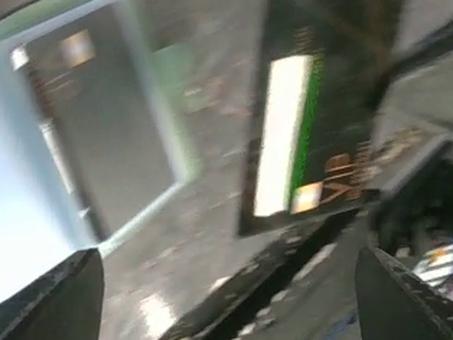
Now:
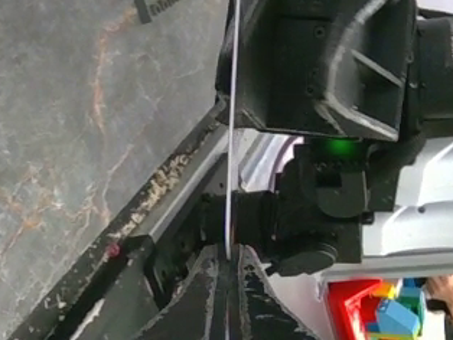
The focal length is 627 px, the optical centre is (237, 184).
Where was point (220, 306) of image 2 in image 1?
on the gripper
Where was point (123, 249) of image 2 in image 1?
[358, 199]
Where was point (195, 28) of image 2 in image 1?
out of view
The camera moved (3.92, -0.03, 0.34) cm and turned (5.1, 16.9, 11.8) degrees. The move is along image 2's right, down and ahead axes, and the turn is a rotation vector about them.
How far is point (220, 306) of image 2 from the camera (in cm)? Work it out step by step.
In image 1: it moves with the camera, so can't triangulate
Depth ≈ 10.5 cm
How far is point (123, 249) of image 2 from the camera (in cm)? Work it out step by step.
In image 1: (358, 199)
Lens distortion: small
Corrected for the turn = (358, 199) rotated by (-5.1, -16.9, -11.8) degrees = (179, 249)
Shift in x = 179 − 123 = 56 px
Pixels from centre = 179 − 237 = -58 px
Depth = (focal length × move right − pixels from centre × move ahead) / shift = (627 × 3.92 − (-58) × 0.34) / 56 = (2457.84 − (-19.72)) / 56 = 2477.56 / 56 = 44.2 cm
